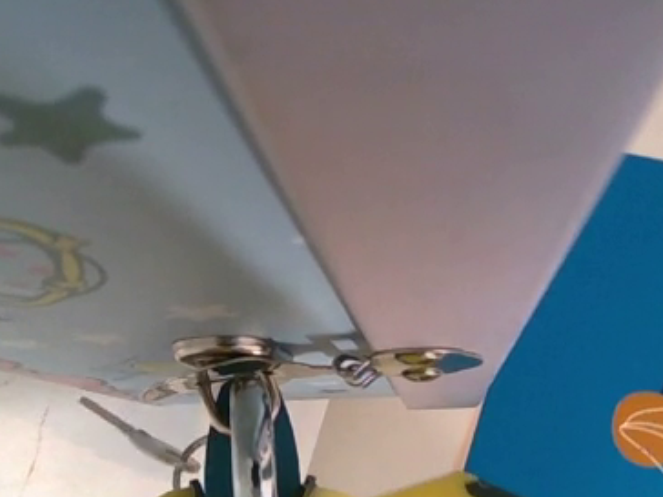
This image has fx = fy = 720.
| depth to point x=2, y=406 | 0.177 m |
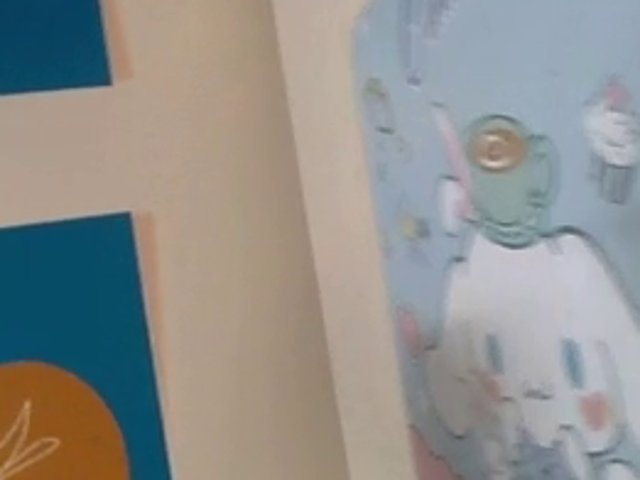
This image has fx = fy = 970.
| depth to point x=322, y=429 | 0.802 m |
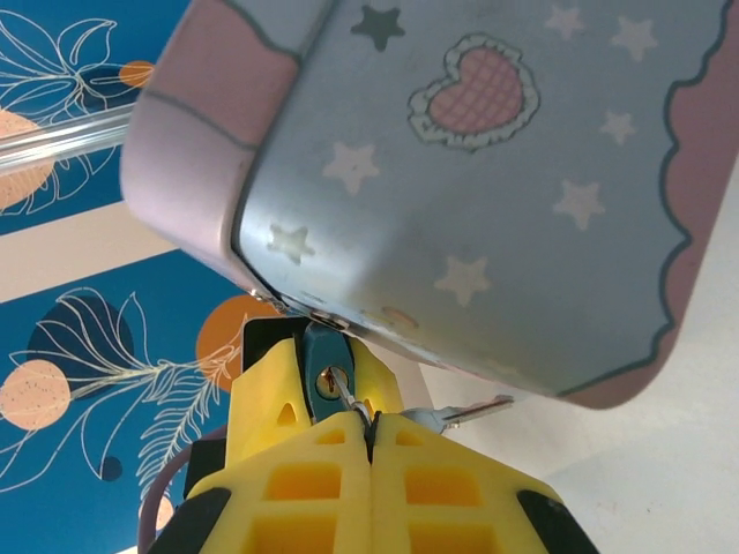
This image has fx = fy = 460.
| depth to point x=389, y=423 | 0.085 m |
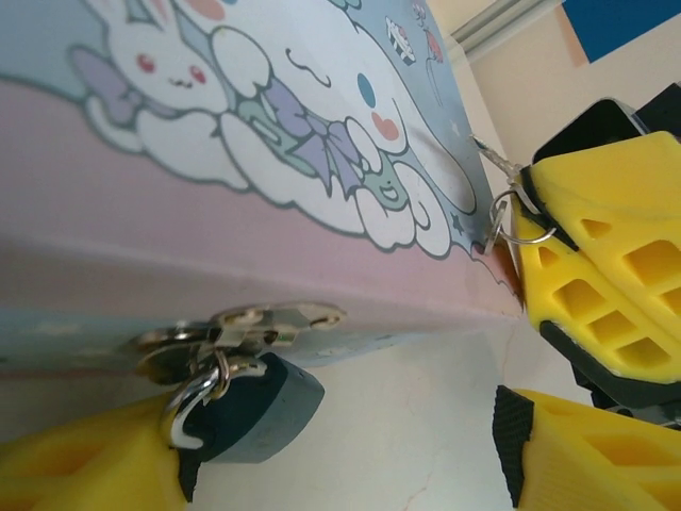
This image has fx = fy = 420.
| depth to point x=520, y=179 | 0.102 m |
